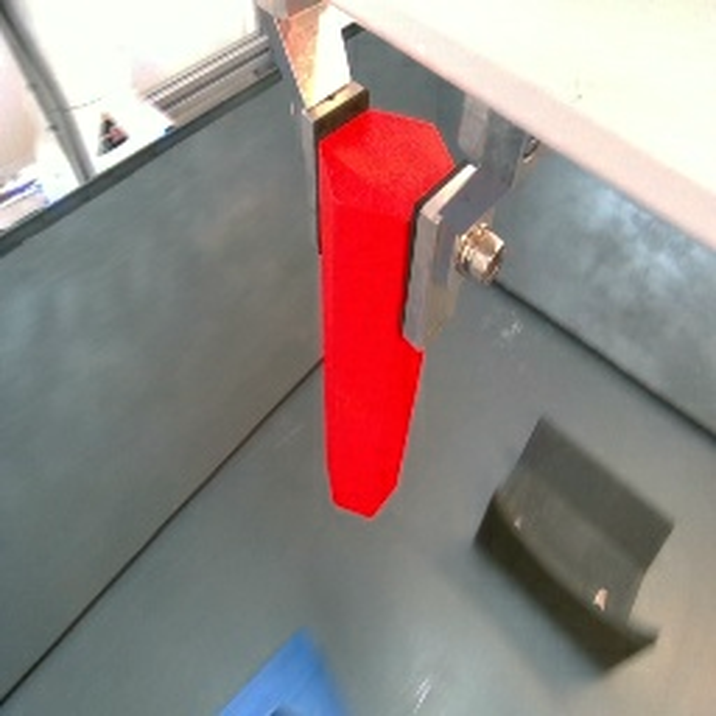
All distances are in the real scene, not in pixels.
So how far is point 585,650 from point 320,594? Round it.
approximately 0.21 meters

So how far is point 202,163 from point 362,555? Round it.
approximately 0.31 meters

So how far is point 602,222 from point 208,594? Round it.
approximately 0.48 meters

